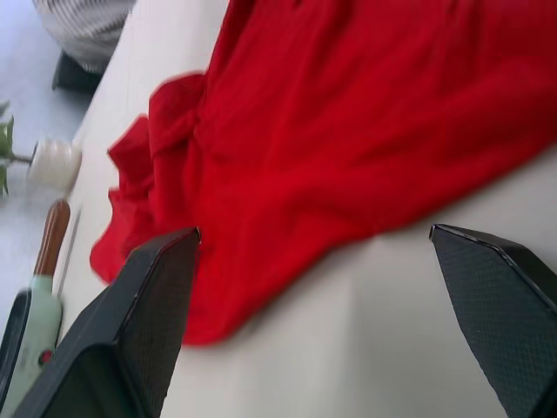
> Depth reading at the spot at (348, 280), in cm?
about 12.6 cm
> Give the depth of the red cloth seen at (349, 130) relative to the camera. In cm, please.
about 13.8 cm
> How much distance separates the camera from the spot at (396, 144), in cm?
about 11.7 cm
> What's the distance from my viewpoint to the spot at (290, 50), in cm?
about 18.7 cm
